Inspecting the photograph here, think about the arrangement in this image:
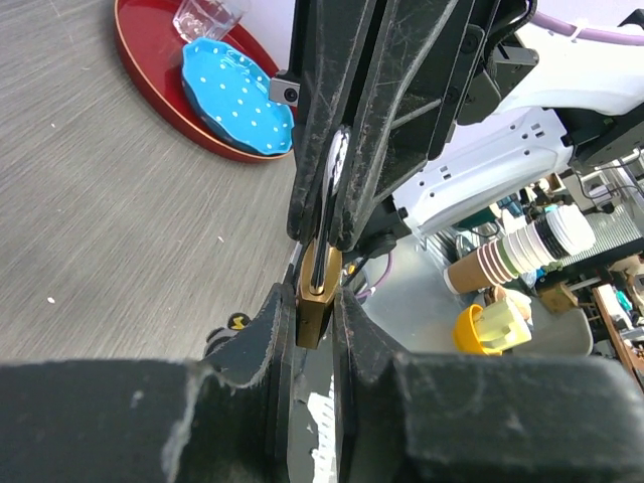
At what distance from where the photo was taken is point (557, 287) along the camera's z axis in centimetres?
427.8

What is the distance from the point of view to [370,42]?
10.8 cm

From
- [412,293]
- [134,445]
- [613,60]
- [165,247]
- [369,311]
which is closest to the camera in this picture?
[134,445]

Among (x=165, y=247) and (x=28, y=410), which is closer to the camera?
(x=28, y=410)

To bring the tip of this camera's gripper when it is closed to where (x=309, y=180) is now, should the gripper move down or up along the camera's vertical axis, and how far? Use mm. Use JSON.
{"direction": "up", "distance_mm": 35}

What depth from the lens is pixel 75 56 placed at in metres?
0.42

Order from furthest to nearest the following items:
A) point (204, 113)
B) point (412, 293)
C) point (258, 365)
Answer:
1. point (412, 293)
2. point (204, 113)
3. point (258, 365)

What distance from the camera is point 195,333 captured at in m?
0.38

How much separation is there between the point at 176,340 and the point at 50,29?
35.4 cm

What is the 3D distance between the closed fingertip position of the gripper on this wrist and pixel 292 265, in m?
0.37

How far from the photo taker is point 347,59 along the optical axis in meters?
0.10

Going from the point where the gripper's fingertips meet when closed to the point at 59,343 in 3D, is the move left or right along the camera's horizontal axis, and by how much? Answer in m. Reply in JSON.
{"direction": "left", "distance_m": 0.195}

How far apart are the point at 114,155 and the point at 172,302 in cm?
16.5

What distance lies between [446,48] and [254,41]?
0.62m

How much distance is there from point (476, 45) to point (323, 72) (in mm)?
69

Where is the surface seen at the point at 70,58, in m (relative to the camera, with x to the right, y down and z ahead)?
(-0.268, -0.197, 0.416)

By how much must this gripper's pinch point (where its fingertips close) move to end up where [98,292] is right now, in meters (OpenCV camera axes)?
(-0.187, 0.023, 0.182)

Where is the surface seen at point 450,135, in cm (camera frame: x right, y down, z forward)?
(5.1, -4.3, 15.7)

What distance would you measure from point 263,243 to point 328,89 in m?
0.41

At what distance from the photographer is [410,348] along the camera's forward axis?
645 mm

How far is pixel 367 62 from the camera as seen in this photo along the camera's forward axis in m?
0.11

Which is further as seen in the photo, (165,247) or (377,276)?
(377,276)

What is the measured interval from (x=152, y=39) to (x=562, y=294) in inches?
189.78

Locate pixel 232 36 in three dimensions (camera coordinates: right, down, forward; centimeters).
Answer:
(-15.1, -34.6, 65.6)

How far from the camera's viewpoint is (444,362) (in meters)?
0.04

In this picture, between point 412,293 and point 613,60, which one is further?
point 412,293

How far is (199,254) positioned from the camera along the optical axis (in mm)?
427
